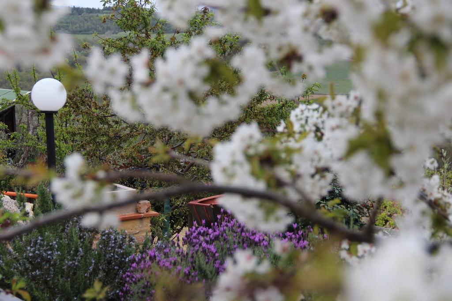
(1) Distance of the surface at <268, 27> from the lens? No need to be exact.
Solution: 72 cm
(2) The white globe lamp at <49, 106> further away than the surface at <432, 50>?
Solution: yes
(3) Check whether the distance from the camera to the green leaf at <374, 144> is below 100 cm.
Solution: yes
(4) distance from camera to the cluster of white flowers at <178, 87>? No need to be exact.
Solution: 72 cm
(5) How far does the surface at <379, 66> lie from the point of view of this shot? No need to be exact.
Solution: 65 cm
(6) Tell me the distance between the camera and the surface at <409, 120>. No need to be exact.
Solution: 66 cm
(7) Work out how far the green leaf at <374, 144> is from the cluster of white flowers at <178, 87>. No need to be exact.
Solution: 21 cm
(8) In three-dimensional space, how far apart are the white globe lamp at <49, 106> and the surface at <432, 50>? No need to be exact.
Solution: 99 cm
